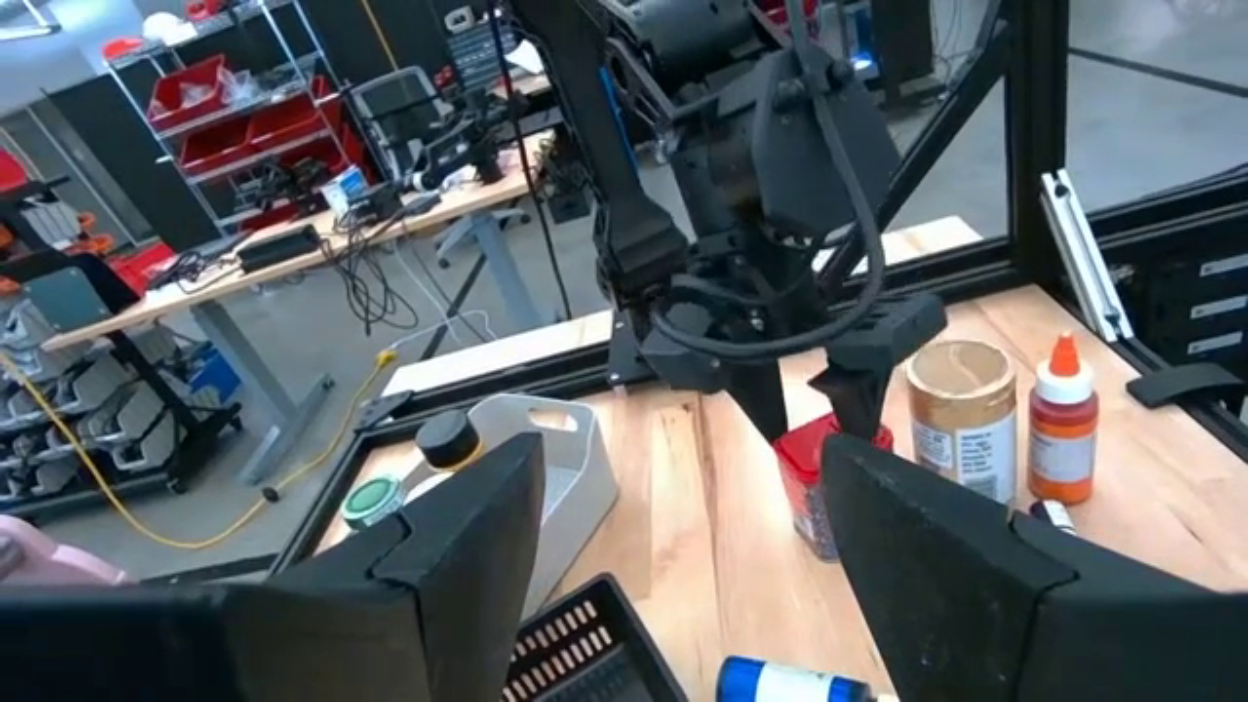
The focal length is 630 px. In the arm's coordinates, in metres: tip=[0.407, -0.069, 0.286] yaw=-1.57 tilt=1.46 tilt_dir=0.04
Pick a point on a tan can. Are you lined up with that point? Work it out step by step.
Tan can: at (960, 371)
Spot straight below the gripper: below the image
Offset right in the image ≈ 0.148 m
Offset up in the image ≈ 0.245 m
Image right, in the arm's axes = (cos(yaw), sin(yaw)) = (cos(-1.57), sin(-1.57)) = (0.001, -1.000)
Image up, in the arm's axes = (-sin(yaw), cos(yaw)) = (1.000, 0.001)
Move = offset right × image right + offset up × image up = 0.148 × (0.001, -1.000) + 0.245 × (1.000, 0.001) = (0.245, -0.148) m
New position = tip + move = (0.407, -0.069) + (0.245, -0.148) = (0.652, -0.217) m
Length of the move = √(0.245² + (-0.148)²) = 0.286 m
Lined up (within 0.02 m)? 0.286 ≥ 0.02, so no
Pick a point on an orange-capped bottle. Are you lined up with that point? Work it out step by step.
Orange-capped bottle: at (1063, 400)
Spot straight below the gripper: below the image
Offset right in the image ≈ 0.195 m
Offset up in the image ≈ 0.223 m
Image right, in the arm's axes = (cos(yaw), sin(yaw)) = (cos(-1.57), sin(-1.57)) = (0.001, -1.000)
Image up, in the arm's axes = (-sin(yaw), cos(yaw)) = (1.000, 0.001)
Move = offset right × image right + offset up × image up = 0.195 × (0.001, -1.000) + 0.223 × (1.000, 0.001) = (0.223, -0.195) m
New position = tip + move = (0.407, -0.069) + (0.223, -0.195) = (0.630, -0.264) m
Length of the move = √(0.223² + (-0.195)²) = 0.296 m
Lined up (within 0.02 m)? 0.296 ≥ 0.02, so no
